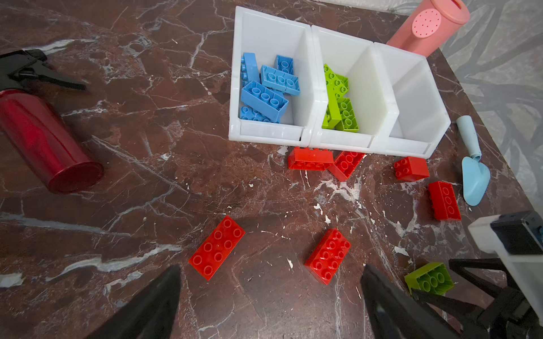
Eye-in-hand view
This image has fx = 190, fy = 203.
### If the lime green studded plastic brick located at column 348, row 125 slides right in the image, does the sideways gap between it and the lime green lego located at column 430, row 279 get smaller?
yes

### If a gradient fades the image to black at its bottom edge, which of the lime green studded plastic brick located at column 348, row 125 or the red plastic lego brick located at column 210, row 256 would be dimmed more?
the red plastic lego brick

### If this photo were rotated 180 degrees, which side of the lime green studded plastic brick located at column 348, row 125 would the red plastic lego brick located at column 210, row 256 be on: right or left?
right

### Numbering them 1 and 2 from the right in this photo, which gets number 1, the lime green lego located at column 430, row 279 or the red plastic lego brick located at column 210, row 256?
the lime green lego

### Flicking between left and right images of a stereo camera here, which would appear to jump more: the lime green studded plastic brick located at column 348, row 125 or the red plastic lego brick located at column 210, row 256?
the red plastic lego brick

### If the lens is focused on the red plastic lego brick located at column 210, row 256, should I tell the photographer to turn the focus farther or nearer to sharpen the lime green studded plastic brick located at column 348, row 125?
farther

